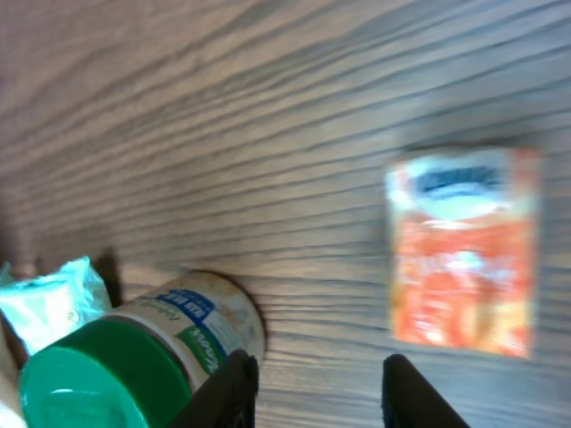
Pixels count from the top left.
In the gripper's camera frame, the direction toward the orange-and-white packet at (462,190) is up.
In the gripper's forward direction, the gap from the tips to the orange-and-white packet measures 6 centimetres.
Lining my fingers up with the orange-and-white packet takes a sideways move of 5 centimetres right.
